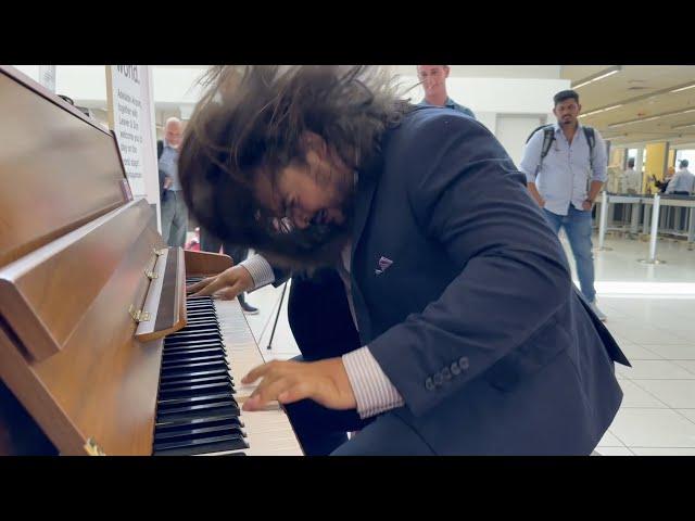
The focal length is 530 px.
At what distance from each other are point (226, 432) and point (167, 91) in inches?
305

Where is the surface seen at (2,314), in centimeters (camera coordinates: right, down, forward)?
(-35, 5, 53)

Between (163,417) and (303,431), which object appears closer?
(163,417)

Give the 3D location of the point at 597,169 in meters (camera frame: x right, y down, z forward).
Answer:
(2.13, -0.77, 4.52)

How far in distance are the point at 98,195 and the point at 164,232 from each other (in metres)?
3.69

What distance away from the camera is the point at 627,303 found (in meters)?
5.28

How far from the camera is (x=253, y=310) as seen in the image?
4.52 m

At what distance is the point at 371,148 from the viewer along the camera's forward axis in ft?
3.39

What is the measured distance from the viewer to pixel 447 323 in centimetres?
83

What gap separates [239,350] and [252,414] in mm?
350

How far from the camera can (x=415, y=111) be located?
3.66 feet

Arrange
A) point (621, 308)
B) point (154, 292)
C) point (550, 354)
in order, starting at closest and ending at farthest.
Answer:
point (550, 354) → point (154, 292) → point (621, 308)

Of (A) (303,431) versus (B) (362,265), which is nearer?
(B) (362,265)

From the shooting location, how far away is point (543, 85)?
25.4 feet

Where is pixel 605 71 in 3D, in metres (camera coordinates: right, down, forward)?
(5.12, -3.76, 10.54)

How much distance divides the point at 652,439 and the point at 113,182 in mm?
2604

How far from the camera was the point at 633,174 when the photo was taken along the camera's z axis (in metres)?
13.3

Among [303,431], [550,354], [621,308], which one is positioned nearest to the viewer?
[550,354]

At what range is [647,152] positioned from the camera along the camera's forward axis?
21.2 m

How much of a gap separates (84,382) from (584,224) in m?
4.46

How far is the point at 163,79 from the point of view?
764 cm

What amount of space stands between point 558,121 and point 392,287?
157 inches
